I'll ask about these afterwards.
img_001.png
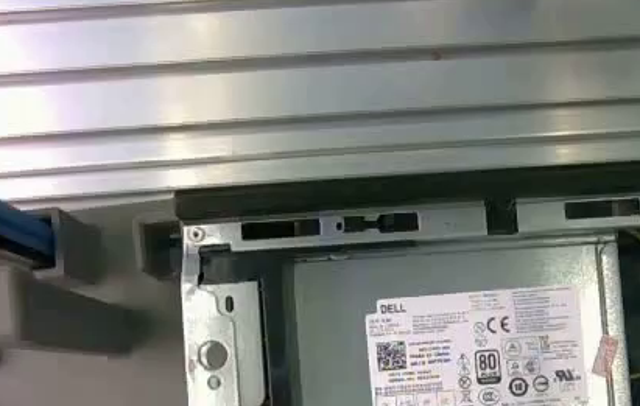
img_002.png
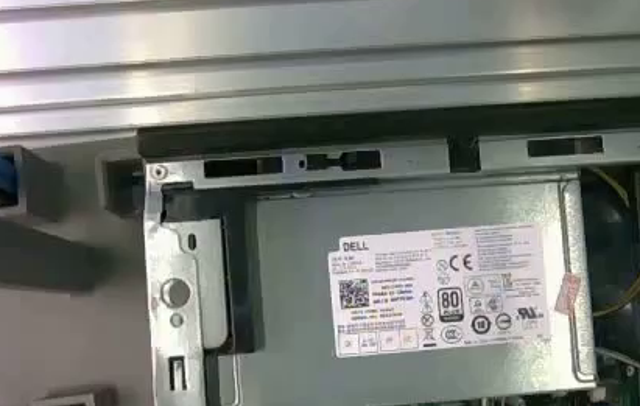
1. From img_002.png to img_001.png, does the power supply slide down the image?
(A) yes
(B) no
A
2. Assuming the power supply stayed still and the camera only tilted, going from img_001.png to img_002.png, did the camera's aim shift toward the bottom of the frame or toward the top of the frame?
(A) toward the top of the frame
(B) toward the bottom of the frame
B
